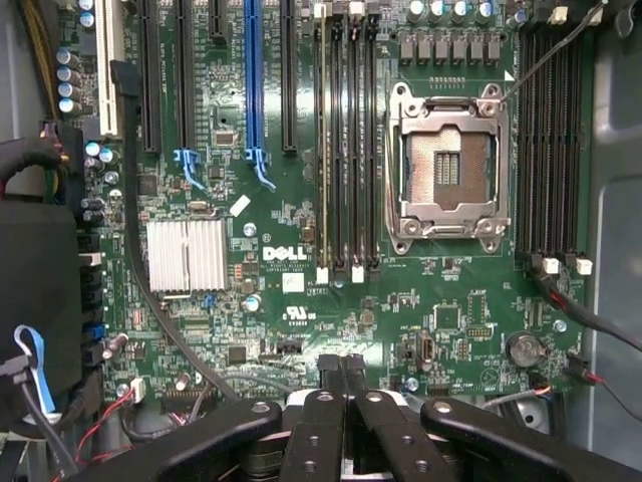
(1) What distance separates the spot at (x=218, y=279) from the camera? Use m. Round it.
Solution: Depth: 0.24 metres.
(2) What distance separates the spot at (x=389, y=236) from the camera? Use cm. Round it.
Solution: 24 centimetres.
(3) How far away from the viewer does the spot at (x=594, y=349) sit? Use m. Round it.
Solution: The camera is 0.25 metres from the spot at (x=594, y=349).
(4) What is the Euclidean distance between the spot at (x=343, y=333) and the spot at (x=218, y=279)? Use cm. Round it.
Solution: Approximately 8 centimetres.
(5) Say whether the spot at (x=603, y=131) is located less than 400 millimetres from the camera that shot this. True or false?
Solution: True
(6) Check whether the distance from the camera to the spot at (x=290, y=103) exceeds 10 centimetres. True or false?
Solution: True
